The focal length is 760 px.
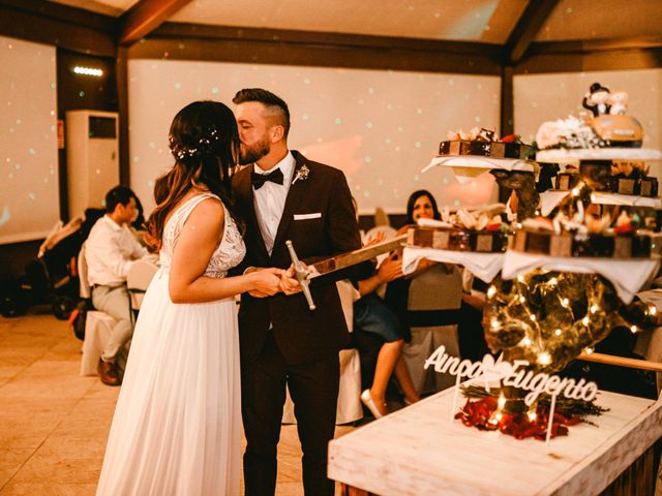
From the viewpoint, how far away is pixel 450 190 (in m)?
10.6

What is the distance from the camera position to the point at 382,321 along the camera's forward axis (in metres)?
4.50

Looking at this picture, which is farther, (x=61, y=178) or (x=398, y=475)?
(x=61, y=178)

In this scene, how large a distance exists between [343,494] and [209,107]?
1265 millimetres

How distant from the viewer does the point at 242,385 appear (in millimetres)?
2643

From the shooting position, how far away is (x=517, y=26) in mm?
10266

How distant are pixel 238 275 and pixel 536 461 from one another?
1.16 meters

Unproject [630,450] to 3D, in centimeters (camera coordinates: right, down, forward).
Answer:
(86, 58, 217)

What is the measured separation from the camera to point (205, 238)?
7.77 feet

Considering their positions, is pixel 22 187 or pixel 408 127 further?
pixel 408 127

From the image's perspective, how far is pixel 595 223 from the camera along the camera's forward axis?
1.75m

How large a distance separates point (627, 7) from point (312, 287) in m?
8.57

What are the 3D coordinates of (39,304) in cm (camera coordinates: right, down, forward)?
(-320, 62, 831)

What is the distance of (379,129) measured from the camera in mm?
10109

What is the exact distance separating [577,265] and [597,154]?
30cm

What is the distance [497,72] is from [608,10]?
1.71 m

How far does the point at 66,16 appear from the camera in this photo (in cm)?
838

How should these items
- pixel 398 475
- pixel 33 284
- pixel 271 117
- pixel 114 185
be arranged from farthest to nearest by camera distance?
pixel 114 185 > pixel 33 284 > pixel 271 117 > pixel 398 475

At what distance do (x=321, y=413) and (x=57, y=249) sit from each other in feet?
18.6

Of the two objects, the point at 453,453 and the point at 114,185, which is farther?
the point at 114,185

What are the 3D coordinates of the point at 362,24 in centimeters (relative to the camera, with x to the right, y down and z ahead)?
(41, -289, 977)

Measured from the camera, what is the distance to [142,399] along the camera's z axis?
8.03 ft

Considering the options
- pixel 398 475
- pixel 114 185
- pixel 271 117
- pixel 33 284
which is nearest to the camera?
pixel 398 475
